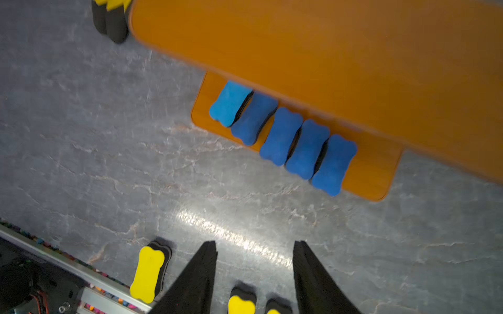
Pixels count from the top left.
Please give the horizontal and the vertical move that line up the jaws with the yellow-and-black glove at (110, 11). (Unit: cm) left 22.0 centimeters and up 14.8 centimeters
How deep is the yellow-and-black glove at (110, 11) relative to the fingertips, in the gripper's pointing direction, in cm? 26.5 centimeters
